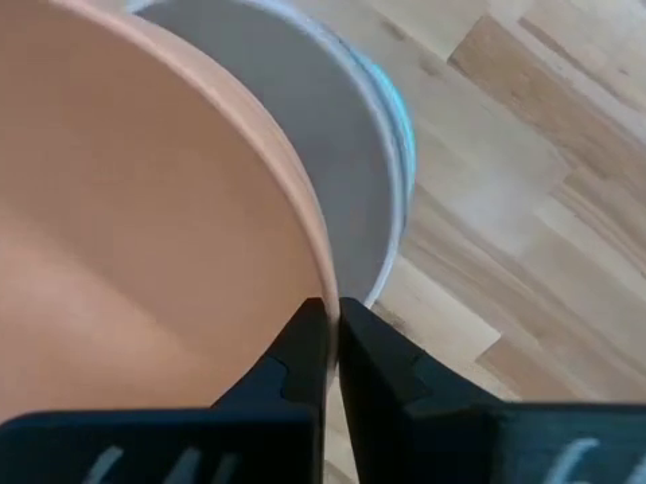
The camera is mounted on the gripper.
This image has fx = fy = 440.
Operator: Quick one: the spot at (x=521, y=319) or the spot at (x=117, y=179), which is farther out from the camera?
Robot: the spot at (x=521, y=319)
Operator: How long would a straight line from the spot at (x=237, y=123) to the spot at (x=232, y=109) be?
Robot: 0.3 centimetres
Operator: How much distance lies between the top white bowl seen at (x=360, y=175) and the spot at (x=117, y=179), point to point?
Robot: 8.1 centimetres
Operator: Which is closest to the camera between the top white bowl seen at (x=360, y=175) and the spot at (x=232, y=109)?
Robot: the spot at (x=232, y=109)
